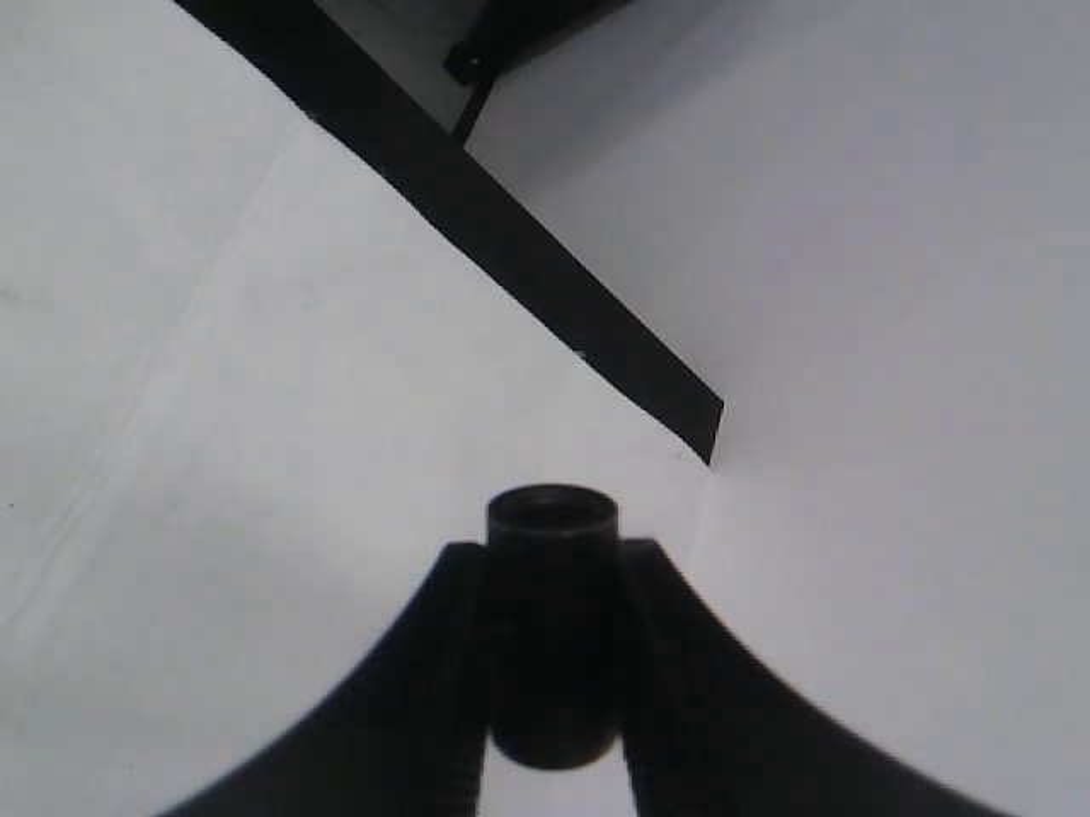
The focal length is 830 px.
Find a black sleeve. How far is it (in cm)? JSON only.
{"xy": [550, 647], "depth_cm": 10.9}
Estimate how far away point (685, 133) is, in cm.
94.7
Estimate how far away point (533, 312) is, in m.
0.53
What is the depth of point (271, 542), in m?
0.39
